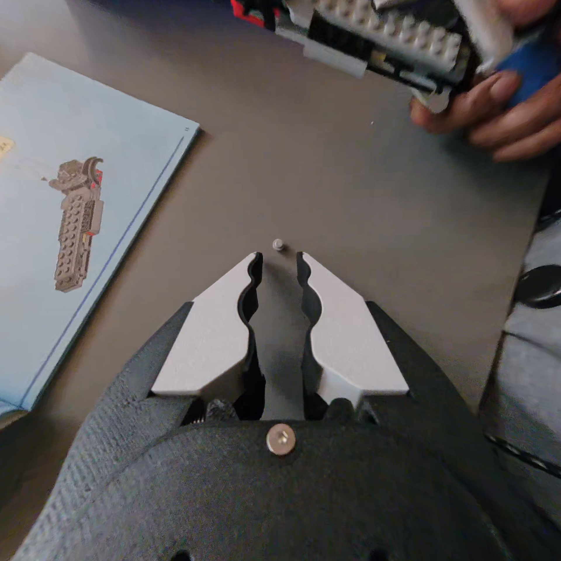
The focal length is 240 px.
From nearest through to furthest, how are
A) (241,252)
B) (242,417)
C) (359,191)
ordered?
(242,417) < (241,252) < (359,191)

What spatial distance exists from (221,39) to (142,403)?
0.867 feet

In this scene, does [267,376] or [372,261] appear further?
[372,261]

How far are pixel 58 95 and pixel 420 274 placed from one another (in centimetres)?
28.0

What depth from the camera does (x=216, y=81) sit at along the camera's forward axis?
0.600 feet

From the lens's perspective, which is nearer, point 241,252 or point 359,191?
point 241,252

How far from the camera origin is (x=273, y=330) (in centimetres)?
14.8

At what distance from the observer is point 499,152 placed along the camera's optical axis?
0.564 feet

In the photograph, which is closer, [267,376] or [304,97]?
[267,376]

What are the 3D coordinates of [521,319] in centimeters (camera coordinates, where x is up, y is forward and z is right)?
(-2.8, 16.8, 17.2)

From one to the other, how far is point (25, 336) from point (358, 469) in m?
0.172

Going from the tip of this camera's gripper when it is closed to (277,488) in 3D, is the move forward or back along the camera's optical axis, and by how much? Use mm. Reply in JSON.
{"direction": "back", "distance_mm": 109}

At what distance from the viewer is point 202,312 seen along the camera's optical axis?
0.295ft

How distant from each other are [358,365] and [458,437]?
26 mm

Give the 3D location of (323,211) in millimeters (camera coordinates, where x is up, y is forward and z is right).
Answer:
(50, 171, 32)

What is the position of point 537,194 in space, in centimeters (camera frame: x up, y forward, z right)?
(7.5, 20.4, 22.3)

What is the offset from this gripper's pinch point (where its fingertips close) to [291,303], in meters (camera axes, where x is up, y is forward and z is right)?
(-0.031, 0.001, 0.007)

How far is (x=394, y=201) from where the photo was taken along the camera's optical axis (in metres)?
0.182

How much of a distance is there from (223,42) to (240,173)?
12.2 cm

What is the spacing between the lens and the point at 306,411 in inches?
5.50

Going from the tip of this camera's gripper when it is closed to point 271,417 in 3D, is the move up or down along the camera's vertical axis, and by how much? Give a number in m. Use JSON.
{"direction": "down", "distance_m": 0.096}

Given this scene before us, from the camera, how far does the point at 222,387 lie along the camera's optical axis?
0.217 feet

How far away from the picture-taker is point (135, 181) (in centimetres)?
15.4

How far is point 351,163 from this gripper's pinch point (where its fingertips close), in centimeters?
9.9

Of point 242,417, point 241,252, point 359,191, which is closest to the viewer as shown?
point 242,417

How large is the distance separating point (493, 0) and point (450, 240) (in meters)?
0.128

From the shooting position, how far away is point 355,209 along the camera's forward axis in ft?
0.576
